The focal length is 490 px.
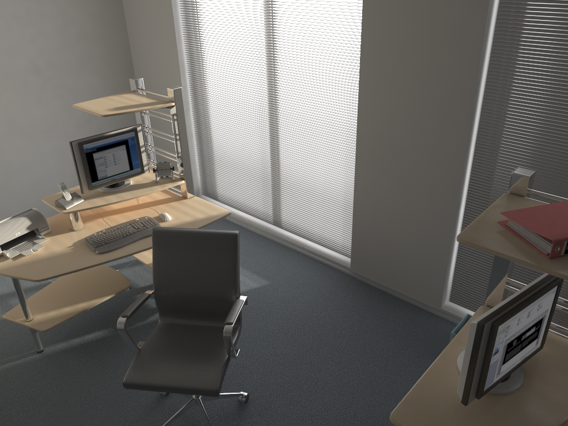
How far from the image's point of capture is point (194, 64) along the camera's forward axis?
4.56 meters

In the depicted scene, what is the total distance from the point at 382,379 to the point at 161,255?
156 cm

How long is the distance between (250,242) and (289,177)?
744 mm

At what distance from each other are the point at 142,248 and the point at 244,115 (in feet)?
5.62

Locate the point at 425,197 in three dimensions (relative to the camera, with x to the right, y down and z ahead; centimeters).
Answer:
(95, -10, 332)

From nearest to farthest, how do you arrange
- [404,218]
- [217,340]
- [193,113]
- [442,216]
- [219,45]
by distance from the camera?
[217,340]
[442,216]
[404,218]
[219,45]
[193,113]

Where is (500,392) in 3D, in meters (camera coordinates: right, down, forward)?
(0.81, 0.67, 1.84)

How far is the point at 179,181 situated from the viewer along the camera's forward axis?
12.0 feet

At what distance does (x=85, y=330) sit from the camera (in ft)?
11.6

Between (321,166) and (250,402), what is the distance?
1873 mm

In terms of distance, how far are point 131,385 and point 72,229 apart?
1373 millimetres

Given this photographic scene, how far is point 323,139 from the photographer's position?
3838 millimetres

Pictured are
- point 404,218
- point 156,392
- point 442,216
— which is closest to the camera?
point 156,392

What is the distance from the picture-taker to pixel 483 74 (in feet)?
9.36

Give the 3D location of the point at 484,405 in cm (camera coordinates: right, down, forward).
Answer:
(74, 71, 180)

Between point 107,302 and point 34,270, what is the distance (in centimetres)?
96

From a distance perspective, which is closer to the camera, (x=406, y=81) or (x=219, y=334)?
(x=219, y=334)

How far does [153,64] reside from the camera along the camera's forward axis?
4.86 metres

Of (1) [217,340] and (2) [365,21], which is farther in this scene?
(2) [365,21]

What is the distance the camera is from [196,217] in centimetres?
348

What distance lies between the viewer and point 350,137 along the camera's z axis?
3.64m

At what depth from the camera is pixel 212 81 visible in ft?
14.6

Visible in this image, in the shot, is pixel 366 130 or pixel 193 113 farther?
pixel 193 113
